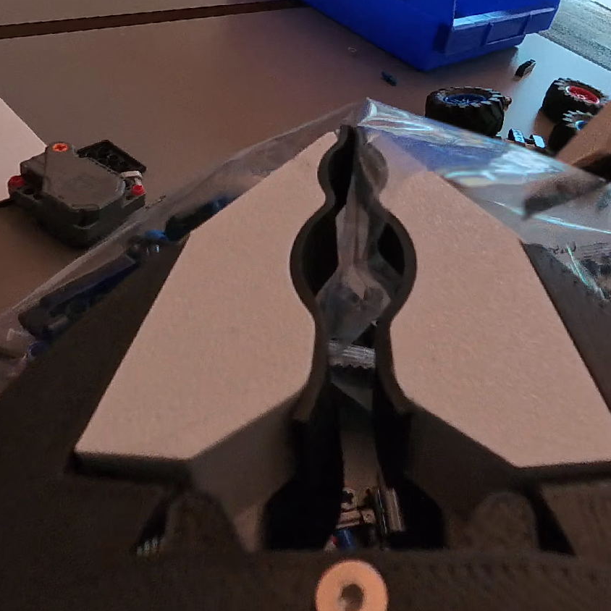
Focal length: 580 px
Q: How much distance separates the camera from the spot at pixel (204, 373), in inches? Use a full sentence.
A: Relative to the camera, the spot at pixel (204, 373) sits at a depth of 3.1 inches.
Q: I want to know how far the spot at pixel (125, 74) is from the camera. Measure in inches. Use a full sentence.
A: Seen from the camera, the spot at pixel (125, 74) lies at a depth of 14.9 inches.
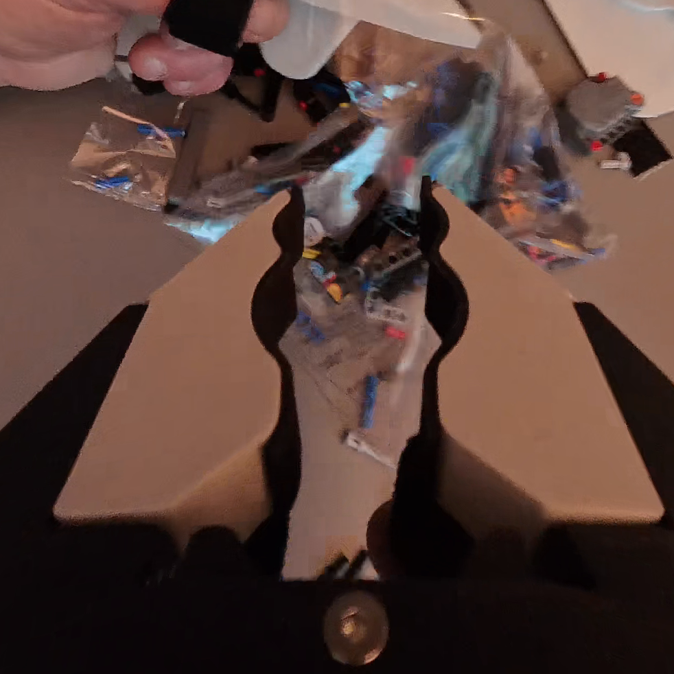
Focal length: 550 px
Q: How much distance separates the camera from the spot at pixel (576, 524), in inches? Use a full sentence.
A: Relative to the camera, the spot at pixel (576, 524) sits at a depth of 2.6 inches.
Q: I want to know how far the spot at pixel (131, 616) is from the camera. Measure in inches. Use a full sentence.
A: Seen from the camera, the spot at pixel (131, 616) lies at a depth of 2.2 inches.
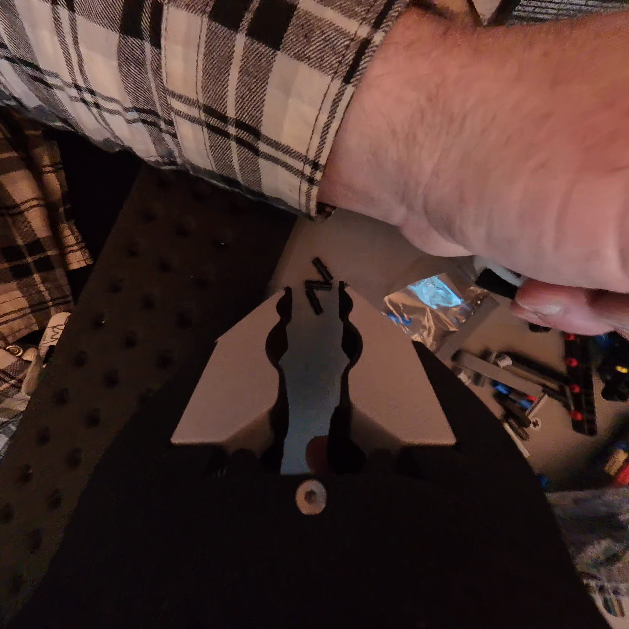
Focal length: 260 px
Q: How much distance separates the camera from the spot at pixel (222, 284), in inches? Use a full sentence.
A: Relative to the camera, the spot at pixel (222, 284) sits at a depth of 5.5 inches.
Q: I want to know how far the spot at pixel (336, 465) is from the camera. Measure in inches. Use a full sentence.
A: Seen from the camera, the spot at pixel (336, 465) lies at a depth of 5.8 inches.
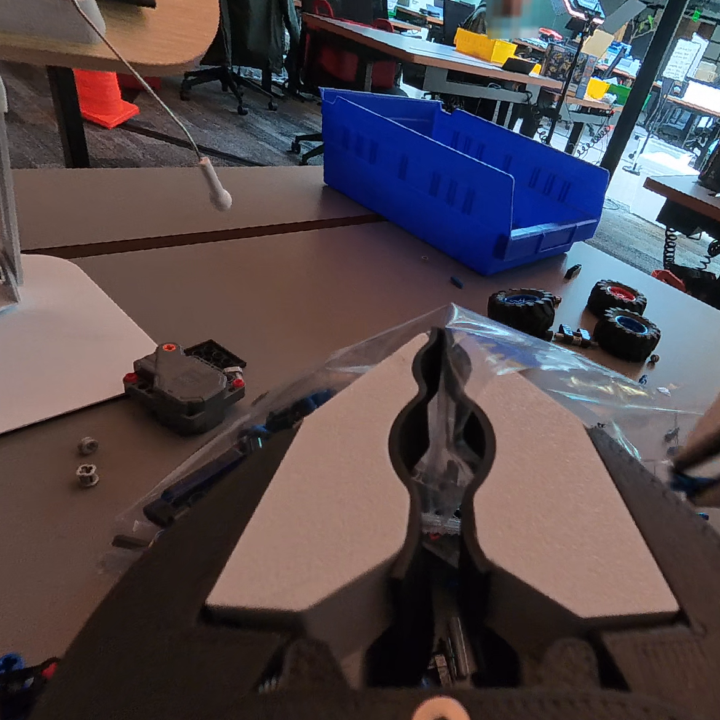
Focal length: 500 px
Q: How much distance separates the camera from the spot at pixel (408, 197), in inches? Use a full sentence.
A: Relative to the camera, the spot at pixel (408, 197) sits at a depth of 21.5 inches.
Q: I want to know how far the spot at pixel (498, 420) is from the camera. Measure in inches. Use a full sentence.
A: Seen from the camera, the spot at pixel (498, 420) lies at a depth of 3.6 inches.
